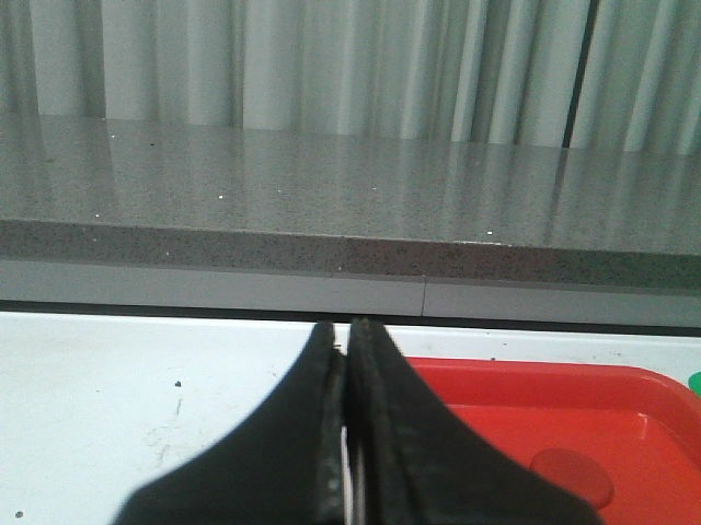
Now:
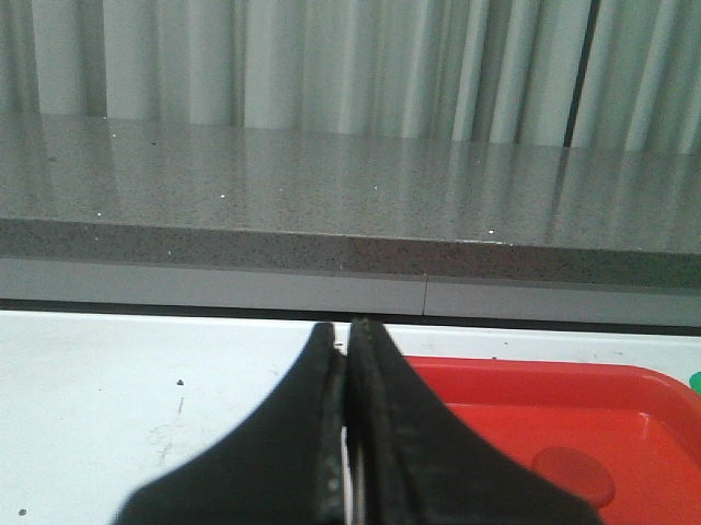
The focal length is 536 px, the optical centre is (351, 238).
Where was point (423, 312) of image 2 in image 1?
[422, 313]
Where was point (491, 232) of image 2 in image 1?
[489, 233]
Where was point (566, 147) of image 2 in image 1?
[565, 147]
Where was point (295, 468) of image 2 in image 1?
on the gripper
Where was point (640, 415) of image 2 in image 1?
[638, 416]
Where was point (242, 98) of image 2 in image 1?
[241, 99]
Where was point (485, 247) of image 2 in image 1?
[484, 248]
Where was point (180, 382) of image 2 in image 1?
[178, 383]
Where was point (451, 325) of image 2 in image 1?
[450, 326]
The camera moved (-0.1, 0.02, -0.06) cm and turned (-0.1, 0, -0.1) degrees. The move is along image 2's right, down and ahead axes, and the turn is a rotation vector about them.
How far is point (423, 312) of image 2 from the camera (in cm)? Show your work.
Same point in image 1: (422, 313)
Lens distortion: small
With the camera's turn undone = (422, 313) rotated by (0.1, 0, 0.1) degrees = (422, 312)
Parallax in x = 422 − 423 = -1 px, too small to triangulate
Depth by eye ≈ 56.4 cm
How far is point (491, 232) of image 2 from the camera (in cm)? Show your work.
Same point in image 1: (489, 233)
Lens distortion: small
With the camera's turn undone = (489, 233) rotated by (0.1, 0, 0.1) degrees = (489, 232)
Parallax in x = 489 − 491 = -2 px, too small to triangulate
Depth by eye ≈ 55.2 cm
